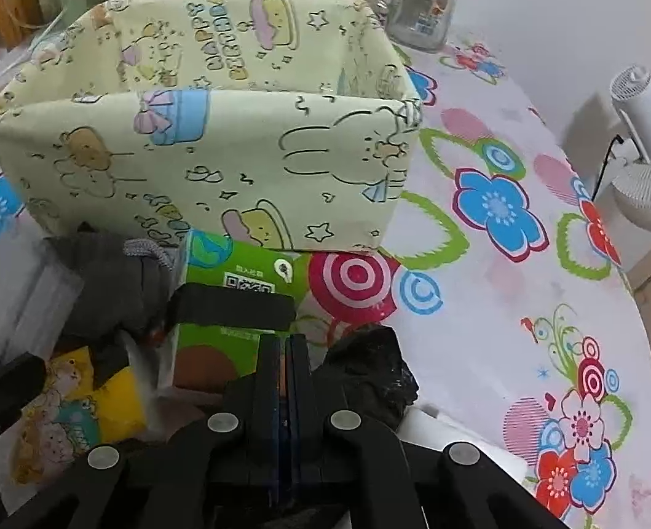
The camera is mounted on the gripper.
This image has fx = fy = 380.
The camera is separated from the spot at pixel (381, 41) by 6.8 in.
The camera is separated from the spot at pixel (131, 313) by 5.6 in.
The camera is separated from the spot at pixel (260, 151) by 5.5 in.
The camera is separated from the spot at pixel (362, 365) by 5.7 in.
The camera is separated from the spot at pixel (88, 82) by 7.6 in.
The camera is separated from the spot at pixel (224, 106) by 4.8 in.
